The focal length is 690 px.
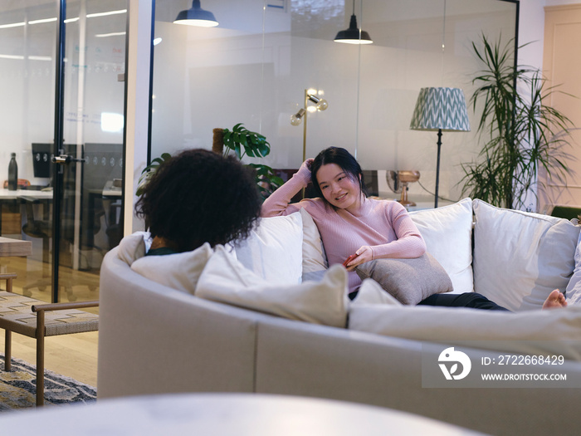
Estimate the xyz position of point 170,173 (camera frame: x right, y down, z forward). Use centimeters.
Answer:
(-33, -12, 189)

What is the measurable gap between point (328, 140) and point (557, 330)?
12.4 ft

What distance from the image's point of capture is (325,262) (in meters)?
2.87

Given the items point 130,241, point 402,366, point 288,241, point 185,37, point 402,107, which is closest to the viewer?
point 402,366

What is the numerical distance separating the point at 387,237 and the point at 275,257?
58 cm

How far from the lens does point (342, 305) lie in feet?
4.40

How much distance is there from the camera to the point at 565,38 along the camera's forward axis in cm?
611

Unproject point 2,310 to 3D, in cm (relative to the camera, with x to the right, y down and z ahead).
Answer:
(-122, 39, 291)

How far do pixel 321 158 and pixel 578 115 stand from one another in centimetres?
404

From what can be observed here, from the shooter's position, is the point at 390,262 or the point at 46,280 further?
the point at 46,280

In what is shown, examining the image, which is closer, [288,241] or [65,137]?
[288,241]

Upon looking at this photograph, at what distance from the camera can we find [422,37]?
5.39m

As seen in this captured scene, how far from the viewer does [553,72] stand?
620cm

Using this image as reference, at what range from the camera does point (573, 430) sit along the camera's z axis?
3.59ft

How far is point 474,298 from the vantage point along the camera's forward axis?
262cm

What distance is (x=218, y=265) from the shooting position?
160 centimetres

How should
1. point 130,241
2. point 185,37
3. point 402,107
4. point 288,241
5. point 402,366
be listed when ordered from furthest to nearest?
point 402,107, point 185,37, point 288,241, point 130,241, point 402,366

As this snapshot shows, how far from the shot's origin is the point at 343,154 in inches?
112

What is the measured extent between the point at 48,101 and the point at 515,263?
3366 mm

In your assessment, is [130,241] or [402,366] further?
[130,241]

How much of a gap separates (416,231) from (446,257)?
0.34 m

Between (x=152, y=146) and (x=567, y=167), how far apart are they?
3.79 m

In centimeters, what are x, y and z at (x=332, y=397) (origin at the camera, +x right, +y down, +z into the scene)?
(8, 33, 125)
